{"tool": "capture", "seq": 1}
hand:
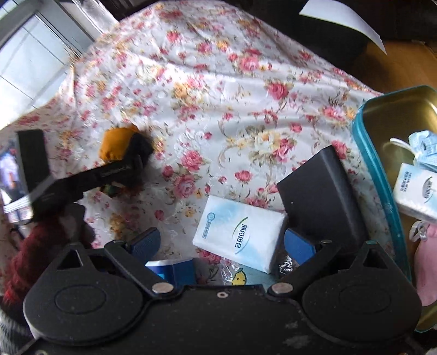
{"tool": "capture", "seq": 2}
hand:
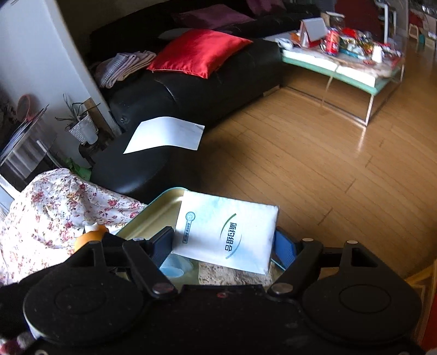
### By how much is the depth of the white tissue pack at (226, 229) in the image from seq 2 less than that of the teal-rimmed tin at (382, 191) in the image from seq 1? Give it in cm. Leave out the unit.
3.0

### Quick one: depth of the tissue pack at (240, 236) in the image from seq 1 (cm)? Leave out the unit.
15.3

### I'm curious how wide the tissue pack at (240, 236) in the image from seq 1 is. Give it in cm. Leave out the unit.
4.6

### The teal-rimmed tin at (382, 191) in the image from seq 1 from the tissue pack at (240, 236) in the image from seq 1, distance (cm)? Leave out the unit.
14.6

